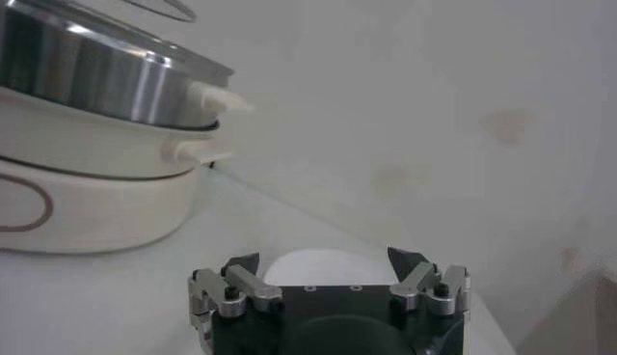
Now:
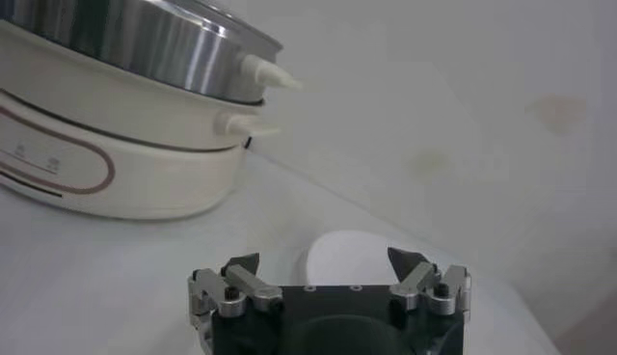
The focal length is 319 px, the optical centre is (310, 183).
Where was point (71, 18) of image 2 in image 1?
out of view
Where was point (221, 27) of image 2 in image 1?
[166, 58]
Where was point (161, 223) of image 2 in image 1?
[111, 254]
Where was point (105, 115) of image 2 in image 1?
[43, 149]
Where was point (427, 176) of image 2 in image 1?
[389, 191]
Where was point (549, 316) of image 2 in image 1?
[509, 322]
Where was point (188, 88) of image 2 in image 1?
[134, 119]
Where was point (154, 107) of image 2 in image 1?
[97, 139]
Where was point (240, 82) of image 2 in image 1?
[188, 109]
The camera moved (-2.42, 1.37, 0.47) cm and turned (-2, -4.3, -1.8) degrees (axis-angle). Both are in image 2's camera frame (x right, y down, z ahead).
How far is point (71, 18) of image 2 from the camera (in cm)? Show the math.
Same point in image 1: out of view, so can't triangulate
Depth by eye: about 23.0 cm
